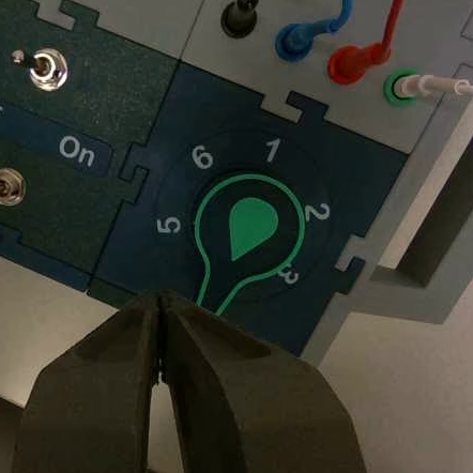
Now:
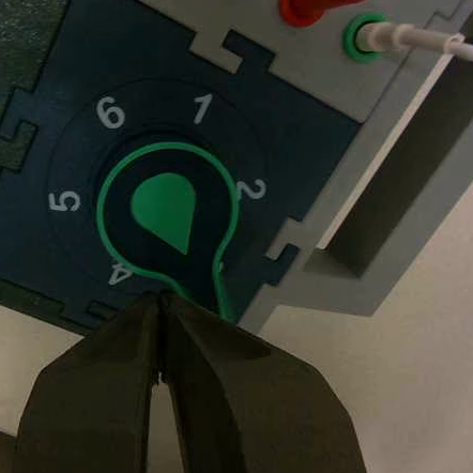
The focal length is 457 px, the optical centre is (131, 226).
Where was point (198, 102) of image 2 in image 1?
[269, 145]
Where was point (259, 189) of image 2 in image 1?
[325, 212]
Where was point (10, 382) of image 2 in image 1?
hidden
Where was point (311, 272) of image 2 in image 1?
[379, 282]
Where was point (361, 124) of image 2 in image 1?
[408, 155]
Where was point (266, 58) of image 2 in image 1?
[322, 109]
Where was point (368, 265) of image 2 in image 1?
[432, 275]
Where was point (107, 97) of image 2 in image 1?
[199, 146]
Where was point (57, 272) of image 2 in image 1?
[163, 282]
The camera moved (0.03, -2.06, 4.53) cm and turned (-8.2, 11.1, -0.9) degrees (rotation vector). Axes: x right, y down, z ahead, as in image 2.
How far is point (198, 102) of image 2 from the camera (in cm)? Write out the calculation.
In image 1: (269, 145)
Lens distortion: small
Corrected for the turn = (269, 145) rotated by (8.2, -11.1, 0.9) degrees = (181, 81)
Shift in y = 81 - 102 = -21 px
Pixels from centre = 81 - 226 = -145 px
Depth = (focal length * move down - pixels from centre * move ahead) / shift = (457 * (-2.06) - (-145) * 4.53) / (-21) = (-941.42 - (-656.85)) / (-21) = -284.57 / (-21) = 13.6 cm
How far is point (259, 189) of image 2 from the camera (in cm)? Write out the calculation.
In image 1: (325, 212)
Lens distortion: small
Corrected for the turn = (325, 212) rotated by (8.2, -11.1, 0.9) degrees = (230, 151)
Shift in y = 151 - 189 = -38 px
Pixels from centre = 151 - 226 = -75 px
Depth = (focal length * move down - pixels from centre * move ahead) / shift = (457 * (-2.06) - (-75) * 4.53) / (-38) = (-941.42 - (-339.75)) / (-38) = -601.67 / (-38) = 15.8 cm
